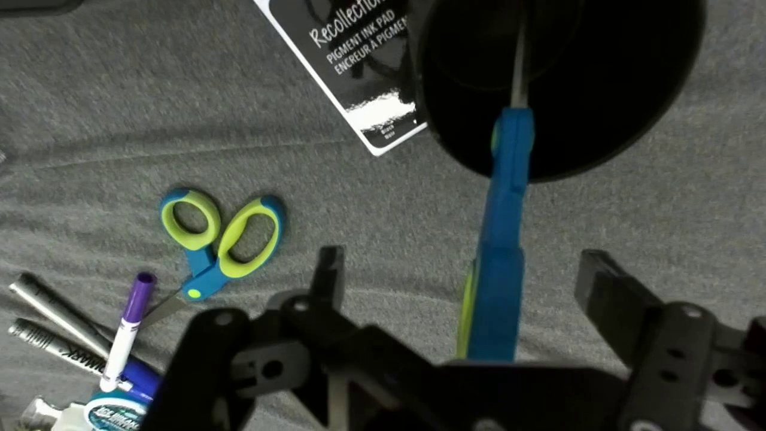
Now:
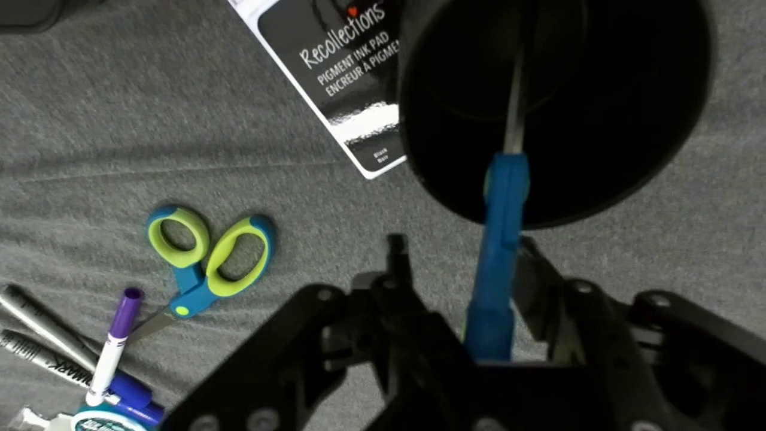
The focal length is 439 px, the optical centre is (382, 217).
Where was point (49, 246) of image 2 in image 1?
[63, 233]
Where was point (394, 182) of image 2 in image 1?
[400, 159]
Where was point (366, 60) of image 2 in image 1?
[373, 38]
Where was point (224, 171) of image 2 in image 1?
[235, 153]
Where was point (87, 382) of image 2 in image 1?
[100, 369]
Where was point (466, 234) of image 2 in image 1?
[470, 209]
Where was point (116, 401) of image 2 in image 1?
[129, 387]
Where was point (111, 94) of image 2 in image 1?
[124, 78]
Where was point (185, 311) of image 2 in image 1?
[197, 294]
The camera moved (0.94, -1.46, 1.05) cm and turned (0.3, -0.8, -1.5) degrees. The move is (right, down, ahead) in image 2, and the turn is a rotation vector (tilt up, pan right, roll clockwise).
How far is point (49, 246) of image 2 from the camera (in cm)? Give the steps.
Same point in image 1: (63, 233)
Lens distortion: small
Without the rotation = (63, 233) rotated by (-0.3, 0.8, 1.5) degrees = (72, 227)
Shift in x = 72 - 49 = 23 px
Pixels from centre = 72 - 382 = -310 px
Depth = (focal length · move right - pixels from centre · move ahead) / shift = (439 · 0.94 - (-310) · 1.05) / 23 = (412.66 - (-325.5)) / 23 = 738.16 / 23 = 32.1 cm
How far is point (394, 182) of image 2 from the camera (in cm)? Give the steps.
Same point in image 1: (400, 159)
Lens distortion: small
Without the rotation = (400, 159) rotated by (-0.3, 0.8, 1.5) degrees = (408, 162)
Shift in y = 162 - 182 = -20 px
Pixels from centre = 162 - 217 = -55 px
Depth = (focal length · move down - pixels from centre · move ahead) / shift = (439 · (-1.46) - (-55) · 1.05) / (-20) = (-640.94 - (-57.75)) / (-20) = -583.19 / (-20) = 29.2 cm
